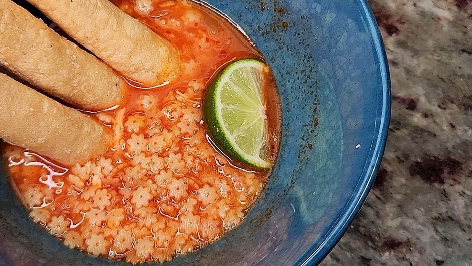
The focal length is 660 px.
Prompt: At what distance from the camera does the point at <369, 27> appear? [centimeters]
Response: 24.2

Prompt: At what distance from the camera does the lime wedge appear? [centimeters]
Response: 28.2

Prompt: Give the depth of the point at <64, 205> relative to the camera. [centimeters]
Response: 28.3

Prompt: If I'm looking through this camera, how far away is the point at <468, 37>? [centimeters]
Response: 29.8

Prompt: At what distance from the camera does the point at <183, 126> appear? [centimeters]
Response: 28.9

